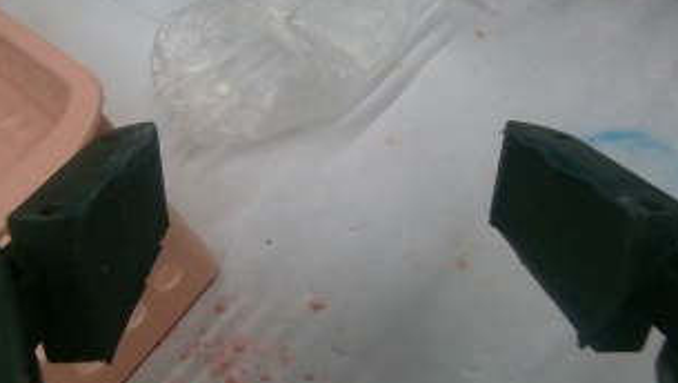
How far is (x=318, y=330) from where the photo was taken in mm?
145

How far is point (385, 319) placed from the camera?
14.3 centimetres

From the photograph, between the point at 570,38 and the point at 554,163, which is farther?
the point at 570,38

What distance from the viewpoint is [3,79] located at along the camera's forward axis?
0.255 metres

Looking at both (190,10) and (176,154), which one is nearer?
(176,154)

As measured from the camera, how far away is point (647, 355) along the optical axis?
12.4 cm

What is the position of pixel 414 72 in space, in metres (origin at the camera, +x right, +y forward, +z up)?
(0.029, 0.193, 0.047)

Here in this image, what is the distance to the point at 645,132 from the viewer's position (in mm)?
157

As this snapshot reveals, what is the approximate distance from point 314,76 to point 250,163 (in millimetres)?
48

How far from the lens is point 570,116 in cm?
16.6

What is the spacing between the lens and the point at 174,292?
0.146 m

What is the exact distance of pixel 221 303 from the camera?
0.157m

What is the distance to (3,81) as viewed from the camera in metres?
0.254

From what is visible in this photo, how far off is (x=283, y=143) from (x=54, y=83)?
0.089 metres

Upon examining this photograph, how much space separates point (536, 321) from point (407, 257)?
3.9 cm

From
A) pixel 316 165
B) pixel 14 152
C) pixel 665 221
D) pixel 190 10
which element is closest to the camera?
pixel 665 221

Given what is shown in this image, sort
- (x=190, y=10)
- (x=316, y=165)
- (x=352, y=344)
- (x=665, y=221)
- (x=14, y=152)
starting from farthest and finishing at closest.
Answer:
(x=190, y=10), (x=14, y=152), (x=316, y=165), (x=352, y=344), (x=665, y=221)

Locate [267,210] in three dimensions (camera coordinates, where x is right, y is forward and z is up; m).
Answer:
(-0.026, 0.173, -0.007)

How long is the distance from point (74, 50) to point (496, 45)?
222 mm

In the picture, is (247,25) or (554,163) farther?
(247,25)

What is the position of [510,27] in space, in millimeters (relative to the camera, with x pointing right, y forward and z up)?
(67, 193, 64)

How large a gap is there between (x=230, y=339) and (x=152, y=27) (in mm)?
183

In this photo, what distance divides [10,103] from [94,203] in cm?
22.7
